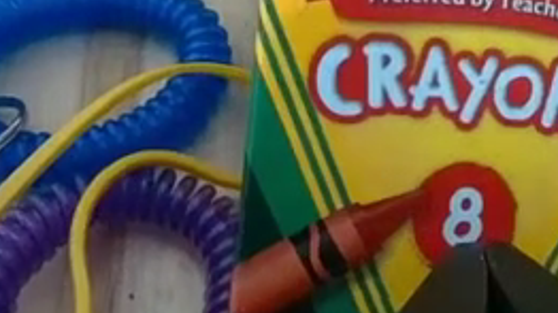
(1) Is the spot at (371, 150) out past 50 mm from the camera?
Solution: yes
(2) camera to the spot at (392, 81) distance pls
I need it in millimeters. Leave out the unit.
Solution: 104
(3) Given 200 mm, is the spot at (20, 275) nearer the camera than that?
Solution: yes
